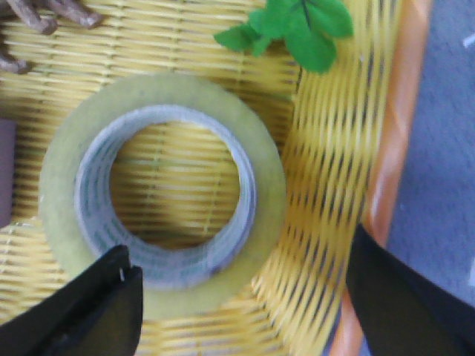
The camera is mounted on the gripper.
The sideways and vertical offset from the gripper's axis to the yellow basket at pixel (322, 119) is 4.2 cm to the right and 2.8 cm up.
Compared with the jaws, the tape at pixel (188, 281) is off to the left.
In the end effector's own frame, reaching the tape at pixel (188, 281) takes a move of 2.5 cm to the left, 3.9 cm down and 4.4 cm forward.
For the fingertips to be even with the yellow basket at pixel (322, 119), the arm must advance 9.3 cm.
